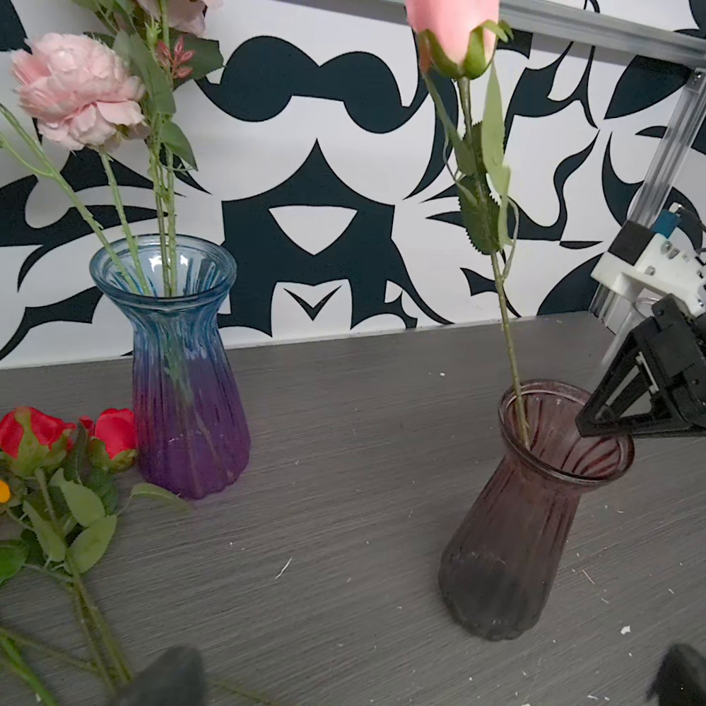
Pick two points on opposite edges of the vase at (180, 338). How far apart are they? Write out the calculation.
True span ~ 22.8 cm
Opposite edges: (155, 235), (218, 490)
Apparent span = sqrt((218 - 155)**2 + (490 - 235)**2) = 263 px
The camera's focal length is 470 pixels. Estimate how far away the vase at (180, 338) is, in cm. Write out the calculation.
Distance = focal length * true span / apparent span = 470 * 22.8 / 263 = 40.7 cm
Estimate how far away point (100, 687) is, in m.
0.351
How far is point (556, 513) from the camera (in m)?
0.356
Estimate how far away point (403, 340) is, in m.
0.764
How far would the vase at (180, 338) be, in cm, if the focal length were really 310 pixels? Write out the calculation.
Distance = focal length * true span / apparent span = 310 * 22.8 / 263 = 26.9 cm
